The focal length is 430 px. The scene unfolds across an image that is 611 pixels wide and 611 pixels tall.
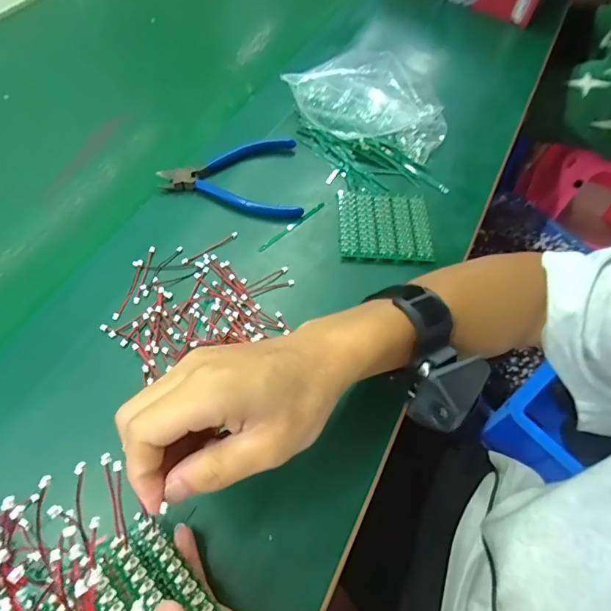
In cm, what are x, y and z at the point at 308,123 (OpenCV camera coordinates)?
(0.3, -20.7, 48.9)

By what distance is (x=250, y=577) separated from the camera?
26.6 centimetres

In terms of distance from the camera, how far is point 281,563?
272 millimetres

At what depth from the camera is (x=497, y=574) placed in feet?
1.16

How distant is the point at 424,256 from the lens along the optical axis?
405 millimetres

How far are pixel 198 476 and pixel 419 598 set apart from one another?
371 mm

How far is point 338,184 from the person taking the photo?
0.46 meters

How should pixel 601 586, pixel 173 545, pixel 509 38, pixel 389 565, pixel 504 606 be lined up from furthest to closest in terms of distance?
1. pixel 509 38
2. pixel 389 565
3. pixel 504 606
4. pixel 601 586
5. pixel 173 545

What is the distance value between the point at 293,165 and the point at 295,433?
33.9 cm

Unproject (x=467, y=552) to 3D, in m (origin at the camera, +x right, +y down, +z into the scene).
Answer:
(0.155, 0.236, 0.411)

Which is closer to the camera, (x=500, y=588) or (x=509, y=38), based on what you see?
(x=500, y=588)

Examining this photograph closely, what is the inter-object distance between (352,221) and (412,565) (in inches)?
14.59

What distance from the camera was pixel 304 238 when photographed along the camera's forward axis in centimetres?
41.0

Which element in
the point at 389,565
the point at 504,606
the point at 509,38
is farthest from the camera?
the point at 509,38

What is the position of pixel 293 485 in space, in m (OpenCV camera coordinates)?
(-0.008, 0.124, 0.296)

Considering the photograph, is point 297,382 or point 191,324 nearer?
point 297,382

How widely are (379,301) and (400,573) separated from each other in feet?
1.12

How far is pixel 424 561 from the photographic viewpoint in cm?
46.2

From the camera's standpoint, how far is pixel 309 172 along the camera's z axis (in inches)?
18.52

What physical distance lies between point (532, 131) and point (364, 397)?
95.3cm

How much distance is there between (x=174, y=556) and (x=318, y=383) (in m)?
0.14

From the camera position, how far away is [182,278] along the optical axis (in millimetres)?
377

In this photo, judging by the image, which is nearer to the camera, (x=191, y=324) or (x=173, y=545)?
(x=173, y=545)
